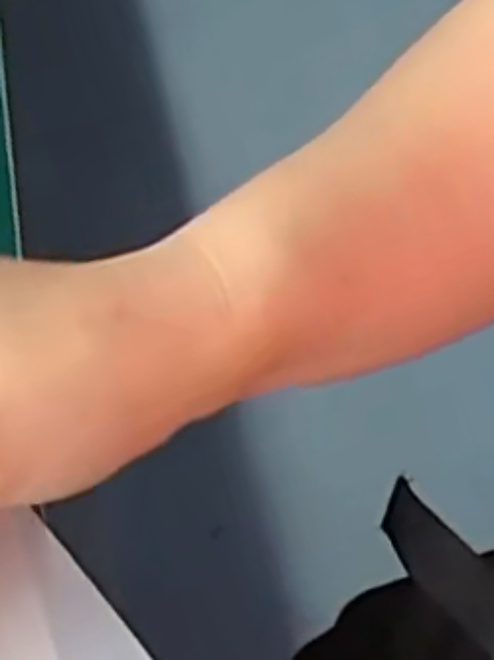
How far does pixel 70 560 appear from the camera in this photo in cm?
25.8

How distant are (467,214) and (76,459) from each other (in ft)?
0.42

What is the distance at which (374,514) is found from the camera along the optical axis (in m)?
0.50

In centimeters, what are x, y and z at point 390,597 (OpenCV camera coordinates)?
(5.9, 11.1, 46.9)

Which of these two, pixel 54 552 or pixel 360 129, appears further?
pixel 360 129

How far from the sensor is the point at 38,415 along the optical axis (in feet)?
0.69

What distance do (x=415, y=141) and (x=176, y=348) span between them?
10.2 cm

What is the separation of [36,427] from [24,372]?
0.036ft

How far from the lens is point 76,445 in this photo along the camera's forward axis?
0.711 feet

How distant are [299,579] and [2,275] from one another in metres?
0.29

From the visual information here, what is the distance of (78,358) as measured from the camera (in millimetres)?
218

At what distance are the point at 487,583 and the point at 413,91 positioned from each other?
18.6cm

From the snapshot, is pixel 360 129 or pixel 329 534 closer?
pixel 360 129

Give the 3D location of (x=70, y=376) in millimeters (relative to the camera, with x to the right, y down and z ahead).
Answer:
(-35, 9, 216)

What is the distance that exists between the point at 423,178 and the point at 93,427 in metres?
0.12

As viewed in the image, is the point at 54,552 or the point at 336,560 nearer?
the point at 54,552

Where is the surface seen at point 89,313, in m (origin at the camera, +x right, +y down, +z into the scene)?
(-0.032, -0.003, 0.225)

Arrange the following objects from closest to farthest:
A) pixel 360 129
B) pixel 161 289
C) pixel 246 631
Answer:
pixel 161 289, pixel 360 129, pixel 246 631

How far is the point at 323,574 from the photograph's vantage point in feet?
1.61

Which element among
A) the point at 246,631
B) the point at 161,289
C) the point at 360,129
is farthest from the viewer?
the point at 246,631

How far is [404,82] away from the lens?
32.3 centimetres

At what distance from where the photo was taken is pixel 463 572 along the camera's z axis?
0.42 meters

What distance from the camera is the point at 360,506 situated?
49.7 cm
